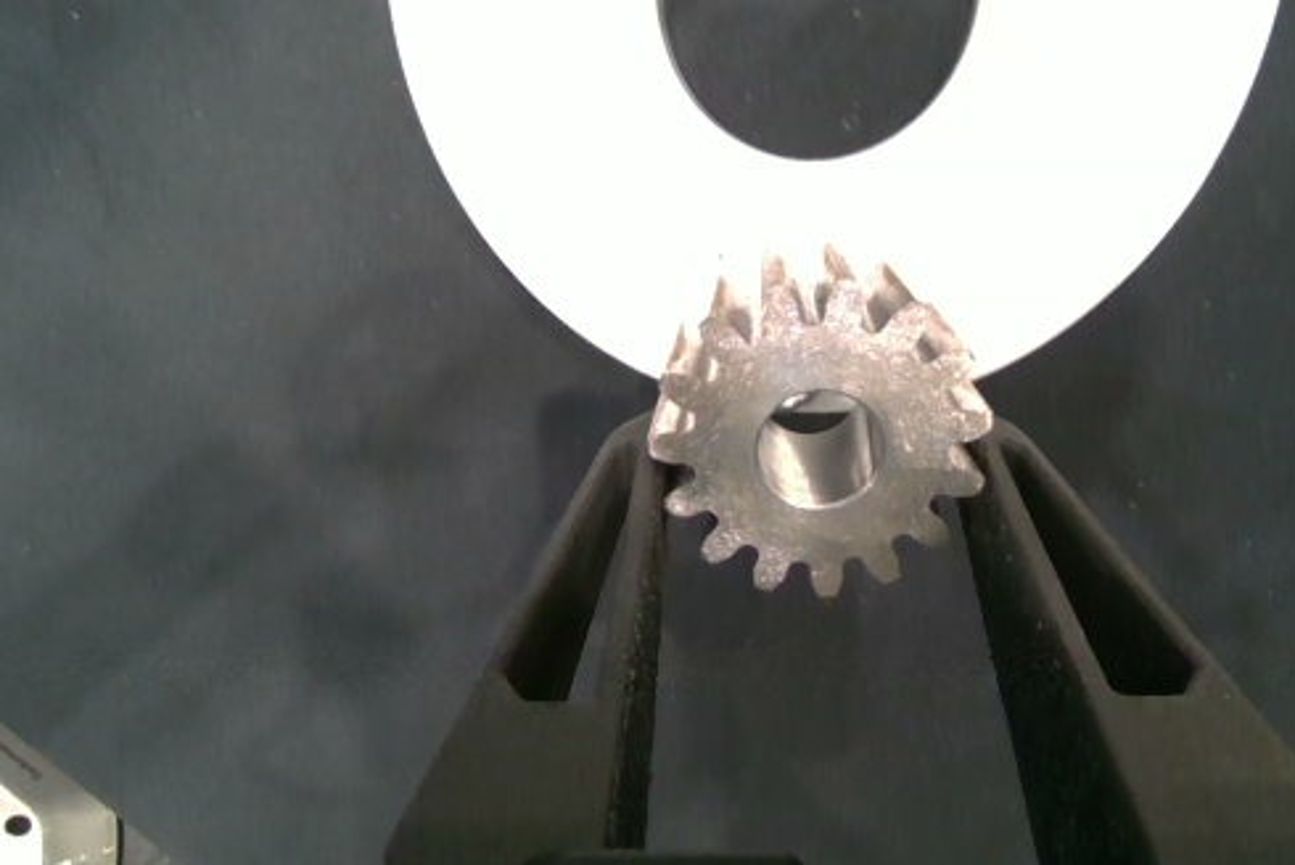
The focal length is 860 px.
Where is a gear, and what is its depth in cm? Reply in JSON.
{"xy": [786, 395], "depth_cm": 10.2}
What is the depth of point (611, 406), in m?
0.17
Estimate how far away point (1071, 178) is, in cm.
13.9
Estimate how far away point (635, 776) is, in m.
0.08
